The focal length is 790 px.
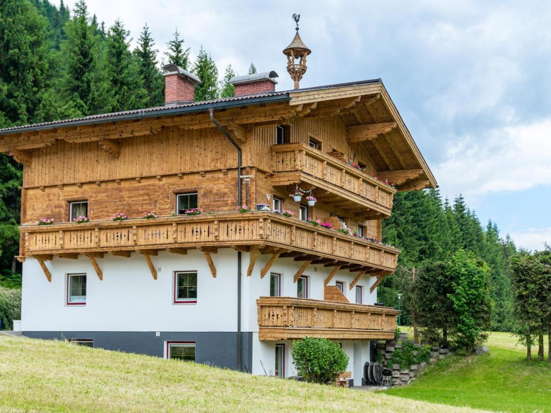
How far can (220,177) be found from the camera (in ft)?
86.6

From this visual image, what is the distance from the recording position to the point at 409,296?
119 ft

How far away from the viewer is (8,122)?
4353 cm

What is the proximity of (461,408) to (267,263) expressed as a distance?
793 centimetres

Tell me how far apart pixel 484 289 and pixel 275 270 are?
1212 centimetres

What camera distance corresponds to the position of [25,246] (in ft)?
91.7

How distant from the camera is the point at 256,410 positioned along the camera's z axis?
16449 millimetres

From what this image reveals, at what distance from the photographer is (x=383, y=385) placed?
1309 inches

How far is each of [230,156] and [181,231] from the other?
10.4 feet

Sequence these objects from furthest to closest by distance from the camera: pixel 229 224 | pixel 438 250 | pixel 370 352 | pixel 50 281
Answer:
pixel 438 250 > pixel 370 352 > pixel 50 281 > pixel 229 224

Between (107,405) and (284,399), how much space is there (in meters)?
4.83

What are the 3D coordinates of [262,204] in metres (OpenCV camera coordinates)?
(-0.41, -0.07, 25.40)

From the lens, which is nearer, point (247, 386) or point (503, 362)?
point (247, 386)

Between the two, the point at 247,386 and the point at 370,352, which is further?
the point at 370,352

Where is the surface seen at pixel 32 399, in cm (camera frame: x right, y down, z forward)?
(-461, 366, 1488)

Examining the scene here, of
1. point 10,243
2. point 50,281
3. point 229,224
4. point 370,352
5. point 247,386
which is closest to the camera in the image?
point 247,386

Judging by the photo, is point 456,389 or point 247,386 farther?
point 456,389

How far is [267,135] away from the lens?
2695 cm

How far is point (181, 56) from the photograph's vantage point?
5998 centimetres

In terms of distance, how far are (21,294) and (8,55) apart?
18080 millimetres

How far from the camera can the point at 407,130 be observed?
33.3 metres

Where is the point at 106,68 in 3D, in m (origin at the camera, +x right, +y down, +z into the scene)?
(-11.28, -9.22, 52.39)

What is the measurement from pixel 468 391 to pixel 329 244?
7965mm
